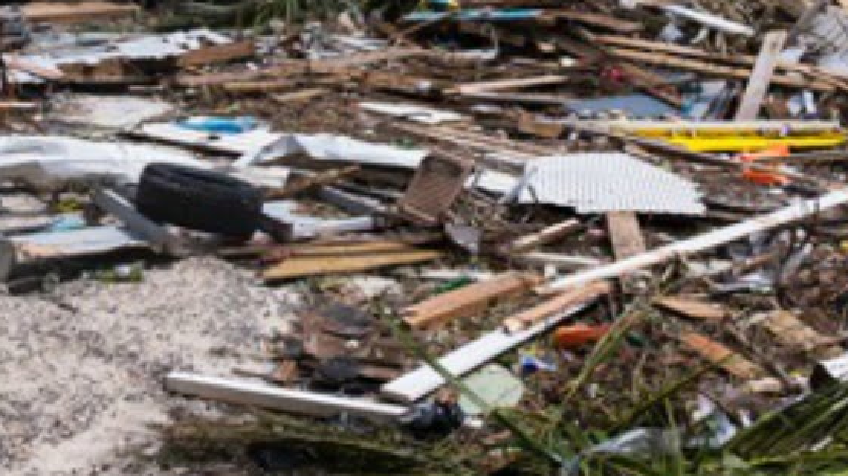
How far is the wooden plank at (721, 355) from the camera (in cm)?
437.1
